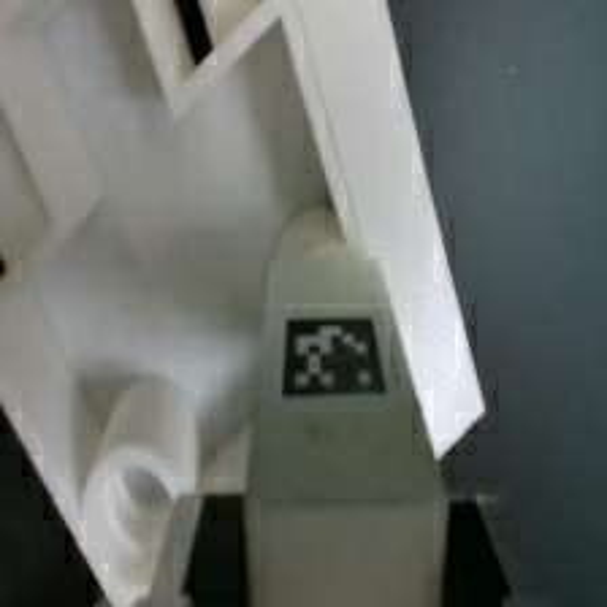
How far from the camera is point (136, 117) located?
0.464 feet

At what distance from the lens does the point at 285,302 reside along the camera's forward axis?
3.82 inches

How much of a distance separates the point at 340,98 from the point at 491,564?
7.7 centimetres

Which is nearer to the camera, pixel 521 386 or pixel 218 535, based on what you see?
pixel 218 535

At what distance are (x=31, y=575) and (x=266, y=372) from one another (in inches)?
5.63

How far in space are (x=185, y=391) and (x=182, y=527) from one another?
0.09m

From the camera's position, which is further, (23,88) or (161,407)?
(161,407)

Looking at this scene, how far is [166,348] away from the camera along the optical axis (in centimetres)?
15.8

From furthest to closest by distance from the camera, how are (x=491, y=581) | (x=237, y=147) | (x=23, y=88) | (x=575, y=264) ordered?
(x=575, y=264) → (x=237, y=147) → (x=23, y=88) → (x=491, y=581)

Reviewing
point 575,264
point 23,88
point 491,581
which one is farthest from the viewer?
point 575,264

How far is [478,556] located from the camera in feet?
0.24

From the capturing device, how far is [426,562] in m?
0.07

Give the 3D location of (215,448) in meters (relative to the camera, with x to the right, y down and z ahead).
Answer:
(-0.036, 0.033, 0.167)

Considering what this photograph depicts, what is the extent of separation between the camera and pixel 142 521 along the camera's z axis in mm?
158

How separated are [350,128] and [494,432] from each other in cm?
10.6

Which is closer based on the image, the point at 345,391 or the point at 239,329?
the point at 345,391

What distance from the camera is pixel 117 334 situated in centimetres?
15.5

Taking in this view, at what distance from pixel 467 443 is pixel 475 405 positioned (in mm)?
42

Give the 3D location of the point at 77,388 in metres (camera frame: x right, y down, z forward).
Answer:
(-0.083, 0.018, 0.155)

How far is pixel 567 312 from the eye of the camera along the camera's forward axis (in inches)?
6.80

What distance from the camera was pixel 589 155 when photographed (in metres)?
0.16

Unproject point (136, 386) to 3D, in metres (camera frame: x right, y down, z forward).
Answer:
(-0.063, 0.018, 0.157)

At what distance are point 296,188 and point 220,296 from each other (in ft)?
0.12
